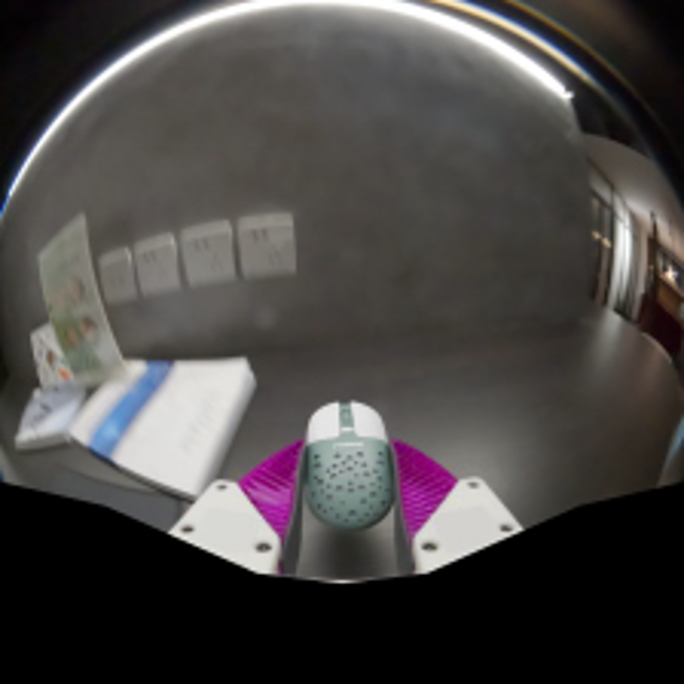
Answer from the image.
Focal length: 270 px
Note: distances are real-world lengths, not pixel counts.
| direct distance the spot at pixel (230, 267)–the spot at pixel (285, 141) | 8.5 in. |
| the spot at pixel (334, 175) or the spot at pixel (551, 352) nearer camera | The spot at pixel (334, 175). |
| range offset the spot at pixel (389, 285) behind the spot at pixel (230, 267) | 2.6 in. |
| depth at the spot at pixel (294, 163) | 12.9 in. |
| depth to the spot at pixel (233, 239) | 14.3 in. |
| distance from camera to the spot at pixel (285, 141) | 12.1 in. |
